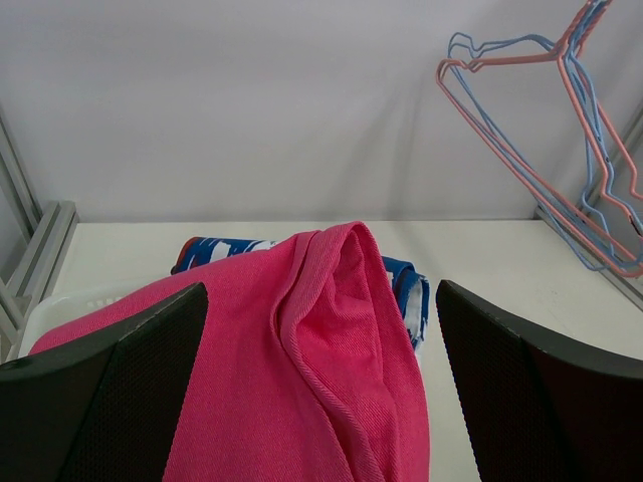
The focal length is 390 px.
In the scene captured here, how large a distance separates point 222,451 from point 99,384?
0.21 metres

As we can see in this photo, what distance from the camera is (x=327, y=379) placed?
0.25 m

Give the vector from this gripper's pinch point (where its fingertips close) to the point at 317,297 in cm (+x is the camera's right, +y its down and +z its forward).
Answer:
(-0.3, 1.9, 11.8)

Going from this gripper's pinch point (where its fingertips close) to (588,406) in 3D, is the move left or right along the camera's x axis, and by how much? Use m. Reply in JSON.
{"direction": "right", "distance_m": 0.045}

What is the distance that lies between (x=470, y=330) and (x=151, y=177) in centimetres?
68.9

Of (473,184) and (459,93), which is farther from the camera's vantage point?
(473,184)

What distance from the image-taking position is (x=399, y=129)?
0.73 metres

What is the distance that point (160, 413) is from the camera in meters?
0.11

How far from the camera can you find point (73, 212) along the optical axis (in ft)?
2.29

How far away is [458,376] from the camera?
0.415 ft

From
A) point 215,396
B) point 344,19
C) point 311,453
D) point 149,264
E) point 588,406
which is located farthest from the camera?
point 149,264

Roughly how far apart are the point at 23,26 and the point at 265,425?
606 millimetres

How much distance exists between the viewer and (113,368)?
0.278 feet

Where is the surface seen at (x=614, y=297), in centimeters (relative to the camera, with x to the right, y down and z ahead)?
(54.8, 10.1, 73.5)

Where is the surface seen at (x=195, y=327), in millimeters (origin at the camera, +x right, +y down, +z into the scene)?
(-46, 29, 138)

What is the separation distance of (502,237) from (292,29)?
59.4 cm

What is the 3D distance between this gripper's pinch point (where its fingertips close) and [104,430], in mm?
84

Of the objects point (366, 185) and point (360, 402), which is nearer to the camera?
point (360, 402)

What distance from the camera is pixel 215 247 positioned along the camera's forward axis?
38.9cm

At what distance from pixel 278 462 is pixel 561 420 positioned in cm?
21.0

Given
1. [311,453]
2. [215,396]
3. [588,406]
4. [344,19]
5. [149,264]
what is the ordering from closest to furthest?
[588,406]
[311,453]
[215,396]
[344,19]
[149,264]

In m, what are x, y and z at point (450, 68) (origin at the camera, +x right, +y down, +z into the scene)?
(0.217, -0.304, 0.675)

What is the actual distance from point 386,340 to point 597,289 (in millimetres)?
668

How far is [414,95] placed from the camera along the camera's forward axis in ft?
2.27

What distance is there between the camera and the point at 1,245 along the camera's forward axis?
0.61m

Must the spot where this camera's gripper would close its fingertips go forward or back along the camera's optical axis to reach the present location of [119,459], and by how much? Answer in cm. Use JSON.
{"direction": "back", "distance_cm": 6.2}

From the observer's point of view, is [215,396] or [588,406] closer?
[588,406]
